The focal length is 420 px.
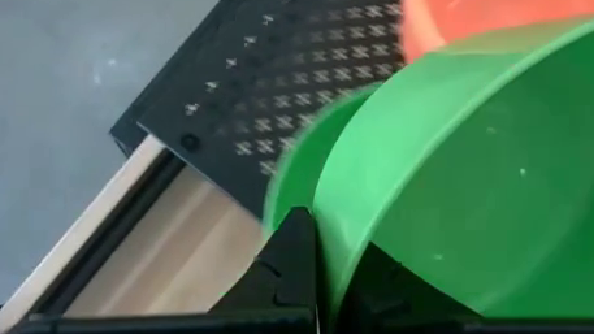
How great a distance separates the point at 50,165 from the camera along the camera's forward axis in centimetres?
122.2

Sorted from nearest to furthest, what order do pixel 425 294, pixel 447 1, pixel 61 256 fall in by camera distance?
1. pixel 425 294
2. pixel 447 1
3. pixel 61 256

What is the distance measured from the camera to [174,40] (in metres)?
1.293

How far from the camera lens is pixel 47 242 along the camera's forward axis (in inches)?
46.84

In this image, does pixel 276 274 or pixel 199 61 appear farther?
pixel 199 61

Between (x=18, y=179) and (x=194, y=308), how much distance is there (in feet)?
3.736

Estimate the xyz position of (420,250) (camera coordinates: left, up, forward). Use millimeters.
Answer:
(-40, -27, 139)

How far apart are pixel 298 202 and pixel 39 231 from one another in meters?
1.286

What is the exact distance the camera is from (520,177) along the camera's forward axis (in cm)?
14.0

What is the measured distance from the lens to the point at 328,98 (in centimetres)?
22.4

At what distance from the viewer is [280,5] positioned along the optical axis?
230mm

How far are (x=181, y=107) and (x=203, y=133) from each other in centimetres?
1.9

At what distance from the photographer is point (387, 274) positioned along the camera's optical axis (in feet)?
0.236

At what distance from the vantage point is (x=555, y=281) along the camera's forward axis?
146mm

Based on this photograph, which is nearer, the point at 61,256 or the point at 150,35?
the point at 61,256

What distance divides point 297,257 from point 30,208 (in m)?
1.375

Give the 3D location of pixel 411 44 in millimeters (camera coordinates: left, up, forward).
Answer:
(-52, 56, 194)

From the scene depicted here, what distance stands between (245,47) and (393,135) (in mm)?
158

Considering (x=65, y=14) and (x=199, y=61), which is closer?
(x=199, y=61)

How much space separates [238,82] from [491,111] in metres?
0.134

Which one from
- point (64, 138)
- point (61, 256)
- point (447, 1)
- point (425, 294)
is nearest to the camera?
point (425, 294)

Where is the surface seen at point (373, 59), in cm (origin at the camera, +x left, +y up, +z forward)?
(-4.1, 5.9, 22.8)

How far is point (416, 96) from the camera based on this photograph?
0.092m
